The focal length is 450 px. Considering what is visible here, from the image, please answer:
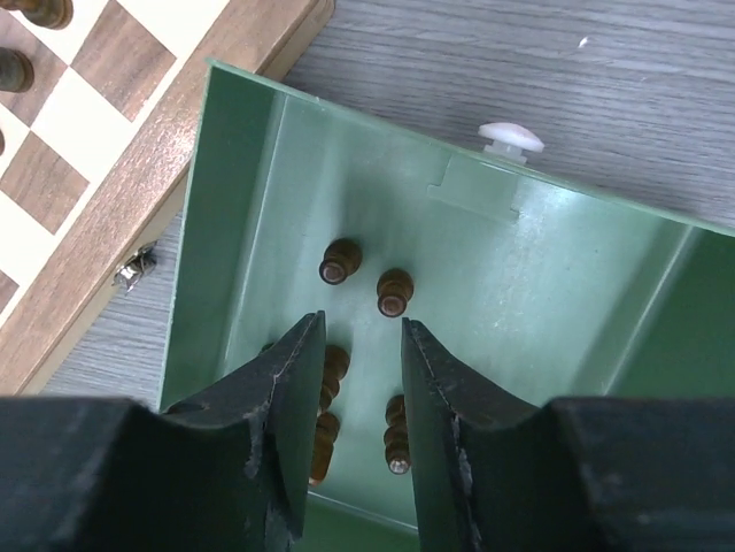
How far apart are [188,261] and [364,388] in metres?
0.106

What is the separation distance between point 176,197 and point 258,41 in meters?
0.071

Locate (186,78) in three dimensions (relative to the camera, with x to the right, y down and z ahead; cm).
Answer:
(-6.6, -7.1, 16.1)

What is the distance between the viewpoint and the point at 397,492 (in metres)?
0.231

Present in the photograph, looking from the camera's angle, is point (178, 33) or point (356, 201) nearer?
point (178, 33)

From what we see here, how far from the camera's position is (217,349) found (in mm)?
209

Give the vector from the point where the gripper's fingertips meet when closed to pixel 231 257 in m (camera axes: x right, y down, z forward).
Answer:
(-0.056, -0.026, 0.041)

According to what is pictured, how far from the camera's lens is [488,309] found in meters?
0.198

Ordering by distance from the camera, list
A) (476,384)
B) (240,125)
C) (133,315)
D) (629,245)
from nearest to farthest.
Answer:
(476,384) < (240,125) < (629,245) < (133,315)

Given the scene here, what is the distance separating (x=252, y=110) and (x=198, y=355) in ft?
0.325

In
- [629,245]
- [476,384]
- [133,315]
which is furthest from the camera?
[133,315]

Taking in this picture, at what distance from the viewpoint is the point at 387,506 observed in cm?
23.5

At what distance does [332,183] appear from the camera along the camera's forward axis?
0.190 m

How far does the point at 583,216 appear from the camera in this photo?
0.598ft

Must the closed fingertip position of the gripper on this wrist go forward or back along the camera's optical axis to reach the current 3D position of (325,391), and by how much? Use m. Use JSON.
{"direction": "forward", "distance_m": 0.039}

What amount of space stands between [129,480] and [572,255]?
0.610ft

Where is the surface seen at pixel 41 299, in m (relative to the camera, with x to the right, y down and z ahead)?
(-0.144, 0.011, 0.195)

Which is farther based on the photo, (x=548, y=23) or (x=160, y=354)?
(x=160, y=354)

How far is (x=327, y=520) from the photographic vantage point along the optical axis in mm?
229

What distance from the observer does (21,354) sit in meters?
0.205

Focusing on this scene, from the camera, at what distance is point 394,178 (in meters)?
0.187

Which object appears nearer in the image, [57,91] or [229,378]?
[229,378]

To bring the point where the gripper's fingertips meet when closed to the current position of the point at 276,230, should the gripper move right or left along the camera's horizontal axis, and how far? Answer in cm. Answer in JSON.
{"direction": "left", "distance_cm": 3.8}

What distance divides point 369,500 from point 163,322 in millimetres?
139

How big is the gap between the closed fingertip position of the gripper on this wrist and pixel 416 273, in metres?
0.056

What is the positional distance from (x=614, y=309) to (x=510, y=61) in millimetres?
111

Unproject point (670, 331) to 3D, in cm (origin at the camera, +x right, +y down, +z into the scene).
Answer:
(12.0, 2.2, 17.8)
